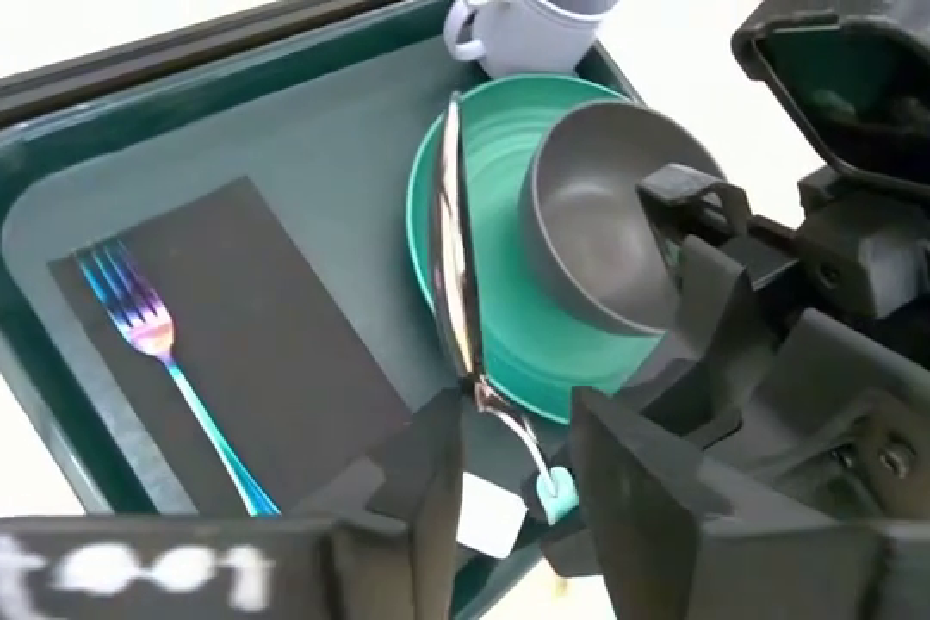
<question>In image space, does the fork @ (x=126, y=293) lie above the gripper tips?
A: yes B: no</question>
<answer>A</answer>
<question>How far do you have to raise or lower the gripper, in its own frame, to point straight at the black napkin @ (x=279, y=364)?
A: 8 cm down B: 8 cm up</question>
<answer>A</answer>
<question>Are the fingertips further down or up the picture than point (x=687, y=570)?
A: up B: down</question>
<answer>A</answer>
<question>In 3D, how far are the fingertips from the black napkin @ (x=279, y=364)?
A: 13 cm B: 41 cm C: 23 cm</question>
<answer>C</answer>
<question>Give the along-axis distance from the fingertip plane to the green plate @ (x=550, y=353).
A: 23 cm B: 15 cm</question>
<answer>A</answer>
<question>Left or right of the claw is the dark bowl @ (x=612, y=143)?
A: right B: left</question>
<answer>A</answer>
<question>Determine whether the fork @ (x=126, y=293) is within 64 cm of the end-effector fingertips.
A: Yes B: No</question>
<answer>A</answer>
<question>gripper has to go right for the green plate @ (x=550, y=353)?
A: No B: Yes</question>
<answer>B</answer>
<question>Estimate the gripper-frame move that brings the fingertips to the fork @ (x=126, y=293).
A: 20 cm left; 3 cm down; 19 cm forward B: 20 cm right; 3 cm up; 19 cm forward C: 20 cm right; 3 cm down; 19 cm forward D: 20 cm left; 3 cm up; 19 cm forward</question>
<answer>A</answer>
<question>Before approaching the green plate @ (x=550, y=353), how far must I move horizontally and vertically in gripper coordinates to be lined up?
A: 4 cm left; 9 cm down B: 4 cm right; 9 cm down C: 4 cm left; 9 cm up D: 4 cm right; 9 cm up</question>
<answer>B</answer>
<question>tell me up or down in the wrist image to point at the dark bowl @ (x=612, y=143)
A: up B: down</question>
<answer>A</answer>
